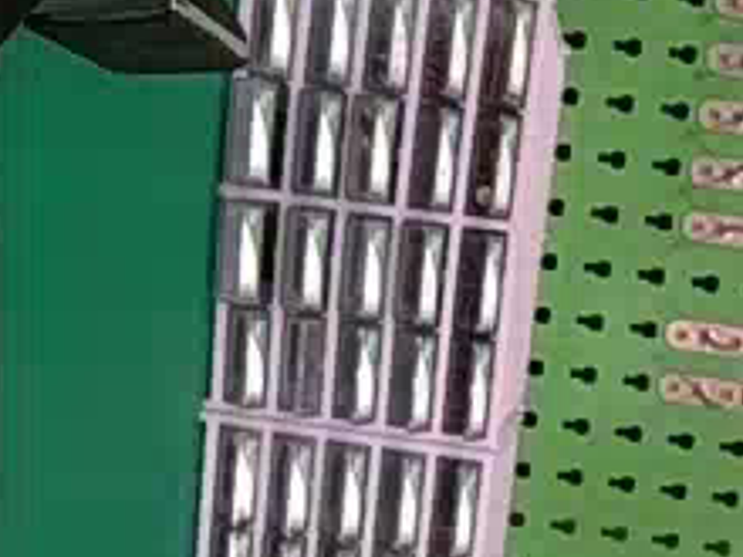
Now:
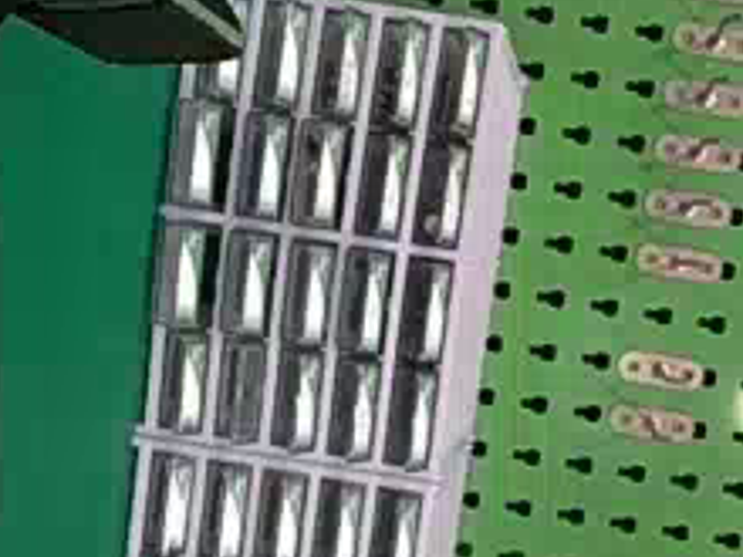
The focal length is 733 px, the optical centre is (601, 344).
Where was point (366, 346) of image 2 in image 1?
[423, 318]
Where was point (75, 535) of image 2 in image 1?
[153, 506]
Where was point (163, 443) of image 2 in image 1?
[230, 417]
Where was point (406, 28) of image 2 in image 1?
[454, 0]
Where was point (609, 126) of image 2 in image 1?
[653, 94]
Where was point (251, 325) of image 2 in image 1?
[310, 300]
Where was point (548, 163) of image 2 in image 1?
[592, 134]
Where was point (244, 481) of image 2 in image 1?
[309, 453]
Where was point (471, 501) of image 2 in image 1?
[522, 471]
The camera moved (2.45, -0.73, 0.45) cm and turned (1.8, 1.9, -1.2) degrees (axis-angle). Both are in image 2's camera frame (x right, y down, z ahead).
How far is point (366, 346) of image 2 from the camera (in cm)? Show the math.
Match in image 1: (423, 318)
Lens distortion: small
Without the rotation = (423, 318) rotated by (-1.8, -1.9, 1.2) degrees = (398, 337)
Disparity in x = 398 - 366 = 32 px
Pixels from centre = 398 - 601 = -203 px
Depth = (focal length · move right - pixels from centre · move ahead) / disparity = (733 · 2.45 - (-203) · 0.45) / 32 = (1795.85 - (-91.35)) / 32 = 1887.2 / 32 = 59.0 cm
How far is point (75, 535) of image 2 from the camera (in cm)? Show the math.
Match in image 1: (153, 506)
Lens distortion: too large to triangulate
Depth by eye ≈ 53.6 cm
